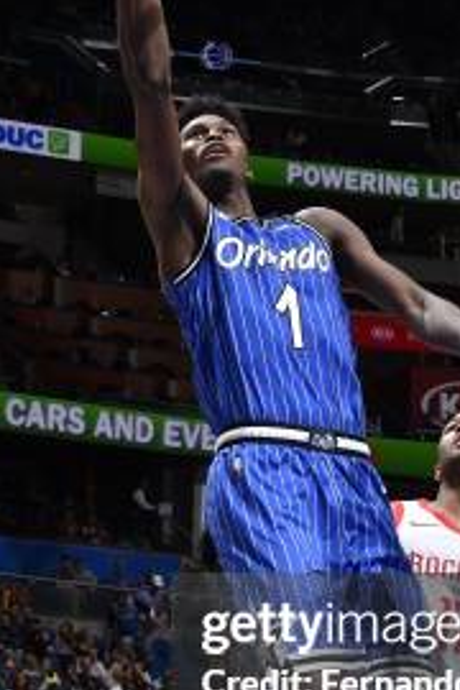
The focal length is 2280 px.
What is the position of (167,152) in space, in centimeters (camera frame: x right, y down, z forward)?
(-14, -43, 508)

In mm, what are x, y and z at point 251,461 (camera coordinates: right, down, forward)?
(50, 270, 5293)

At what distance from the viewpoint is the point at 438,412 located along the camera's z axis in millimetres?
32825

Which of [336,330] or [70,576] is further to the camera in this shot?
[70,576]

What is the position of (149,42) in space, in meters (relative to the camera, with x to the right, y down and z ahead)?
(-0.18, -0.67, 5.07)

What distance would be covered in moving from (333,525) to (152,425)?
24.6 meters

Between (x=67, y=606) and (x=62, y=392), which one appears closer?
(x=67, y=606)

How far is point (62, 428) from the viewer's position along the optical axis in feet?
95.5

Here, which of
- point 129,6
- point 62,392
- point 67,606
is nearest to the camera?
point 129,6

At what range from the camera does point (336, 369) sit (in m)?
5.47

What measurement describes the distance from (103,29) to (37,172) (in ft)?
8.62

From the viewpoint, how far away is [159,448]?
29781 millimetres

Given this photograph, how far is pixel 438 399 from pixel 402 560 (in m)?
27.7

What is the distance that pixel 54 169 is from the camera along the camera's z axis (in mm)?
33166

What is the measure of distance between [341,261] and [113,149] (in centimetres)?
2563

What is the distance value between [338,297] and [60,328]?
2581 centimetres

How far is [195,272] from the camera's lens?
5313 millimetres

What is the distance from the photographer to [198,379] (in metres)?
5.43

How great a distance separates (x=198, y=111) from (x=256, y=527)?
3.47 feet

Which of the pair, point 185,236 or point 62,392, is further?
point 62,392

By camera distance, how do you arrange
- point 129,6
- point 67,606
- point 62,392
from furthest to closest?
1. point 62,392
2. point 67,606
3. point 129,6

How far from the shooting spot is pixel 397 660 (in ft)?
17.1

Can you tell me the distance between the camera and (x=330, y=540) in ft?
17.2
